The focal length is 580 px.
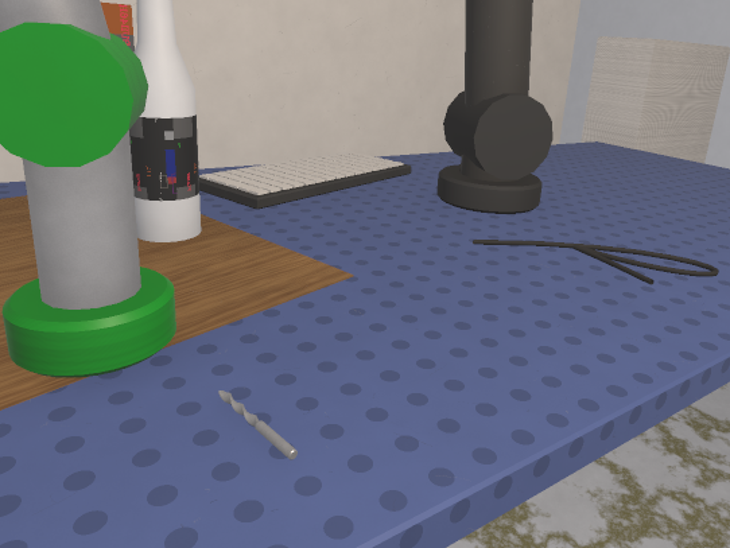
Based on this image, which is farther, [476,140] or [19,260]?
[476,140]

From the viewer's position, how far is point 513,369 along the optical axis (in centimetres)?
37.3

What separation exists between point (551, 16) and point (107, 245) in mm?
1227

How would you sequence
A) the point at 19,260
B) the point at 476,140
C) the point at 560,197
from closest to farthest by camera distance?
the point at 19,260, the point at 476,140, the point at 560,197

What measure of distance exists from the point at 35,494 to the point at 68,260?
12.5 centimetres

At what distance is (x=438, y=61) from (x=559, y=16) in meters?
0.37

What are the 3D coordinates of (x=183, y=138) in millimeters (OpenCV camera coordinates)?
(-162, -123, 530)

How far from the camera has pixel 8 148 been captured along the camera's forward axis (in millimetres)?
297

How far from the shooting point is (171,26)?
0.51 m

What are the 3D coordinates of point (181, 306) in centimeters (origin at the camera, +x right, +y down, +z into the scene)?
(-13.2, 2.3, 43.5)

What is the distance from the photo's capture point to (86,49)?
287 mm

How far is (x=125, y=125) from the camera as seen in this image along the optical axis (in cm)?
30.4

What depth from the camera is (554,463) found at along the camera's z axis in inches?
12.18

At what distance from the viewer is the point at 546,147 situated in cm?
68.9

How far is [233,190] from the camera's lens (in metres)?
0.69

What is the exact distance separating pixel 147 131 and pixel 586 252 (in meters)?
0.43
